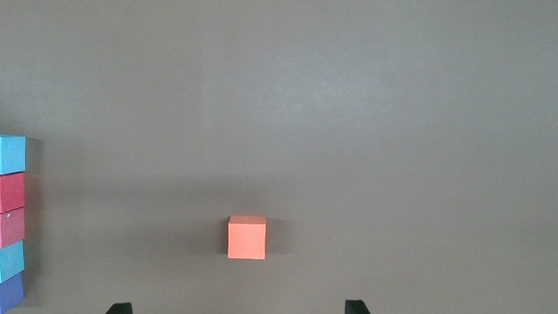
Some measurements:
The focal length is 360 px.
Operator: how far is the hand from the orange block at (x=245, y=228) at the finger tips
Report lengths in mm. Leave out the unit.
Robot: 430
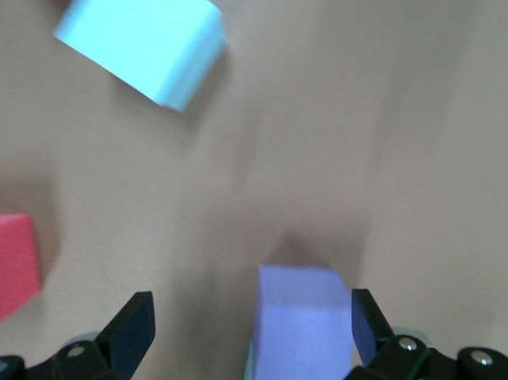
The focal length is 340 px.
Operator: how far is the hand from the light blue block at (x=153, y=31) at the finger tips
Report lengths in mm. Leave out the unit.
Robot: 143
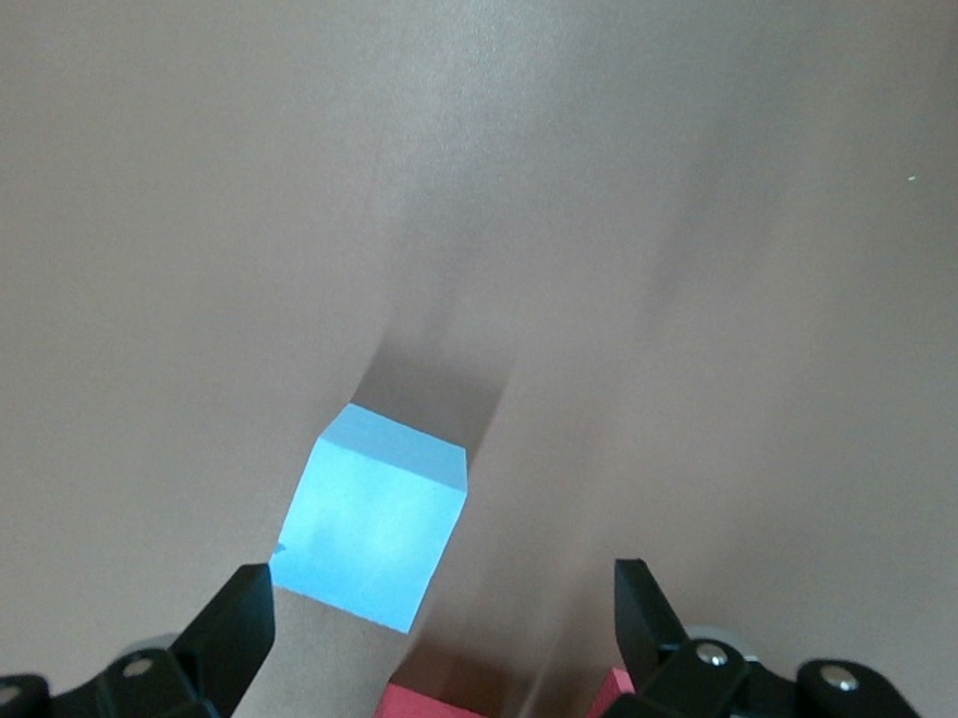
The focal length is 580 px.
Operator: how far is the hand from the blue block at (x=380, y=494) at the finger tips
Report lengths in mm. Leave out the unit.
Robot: 59
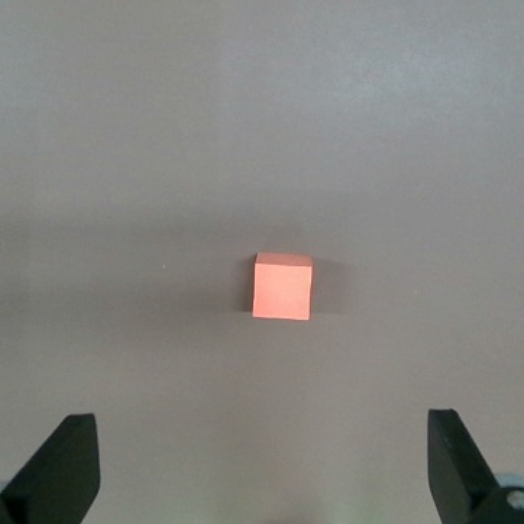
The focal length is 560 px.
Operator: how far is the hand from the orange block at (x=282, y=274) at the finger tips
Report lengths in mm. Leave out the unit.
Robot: 440
